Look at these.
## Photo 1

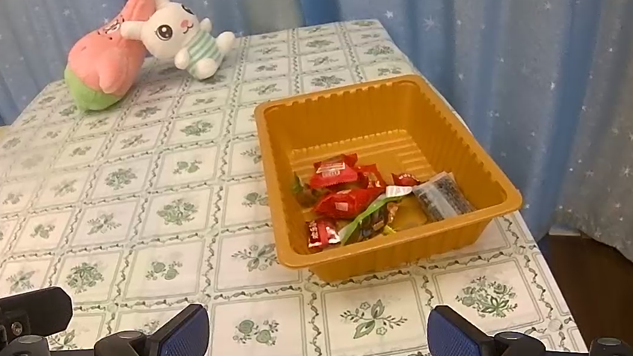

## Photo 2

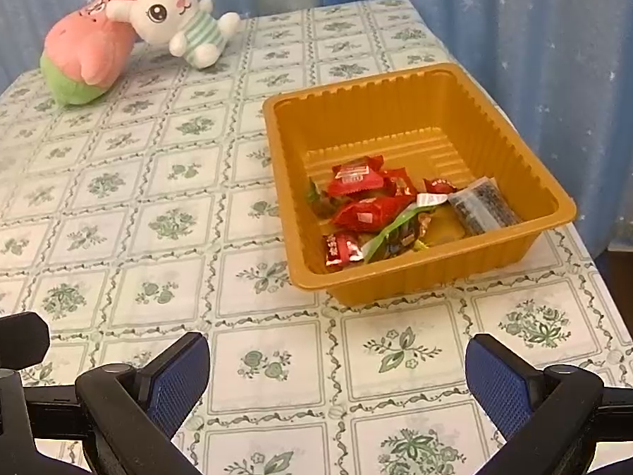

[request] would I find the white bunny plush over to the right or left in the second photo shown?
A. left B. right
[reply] A
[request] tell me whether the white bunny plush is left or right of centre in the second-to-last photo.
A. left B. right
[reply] A
